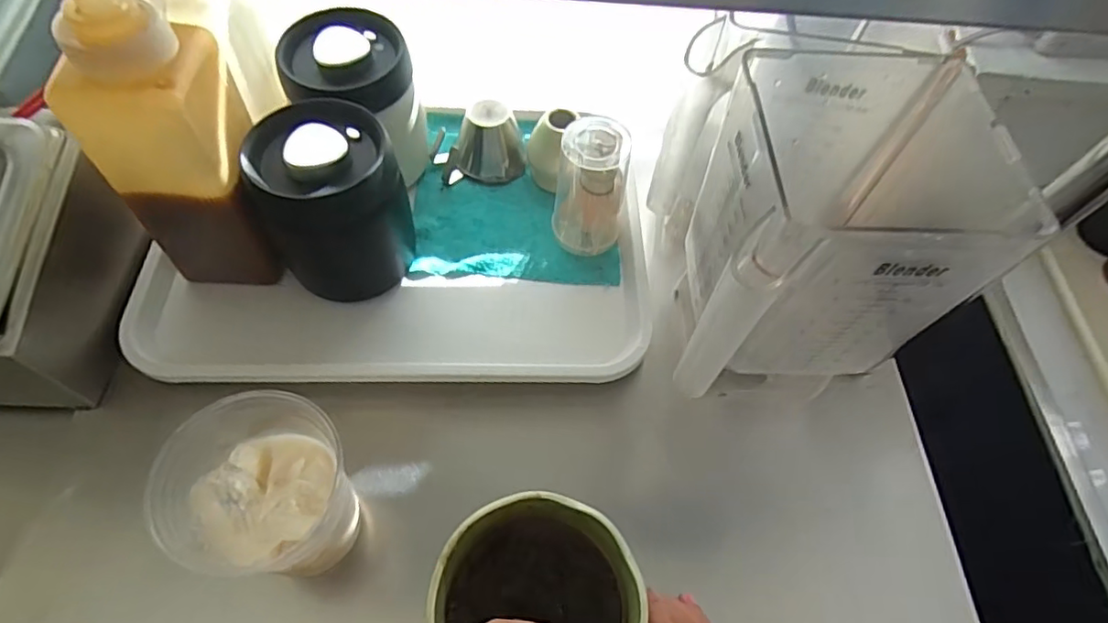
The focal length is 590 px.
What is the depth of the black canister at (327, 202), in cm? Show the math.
Opposite edges: (292, 103), (363, 301)
True span ≈ 16.5 cm
Span in pixels = √((363 - 292)² + (301 - 103)²) = 210 px
Depth = focal length × true span / span in pixels = 590 × 16.5 / 210 = 46.4 cm
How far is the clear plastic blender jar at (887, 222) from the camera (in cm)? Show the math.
Opposite edges: (688, 226), (1058, 226)
True span ≈ 24.2 cm
Span in pixels = 1058 - 688 = 370 px
Depth = focal length × true span / span in pixels = 590 × 24.2 / 370 = 38.6 cm
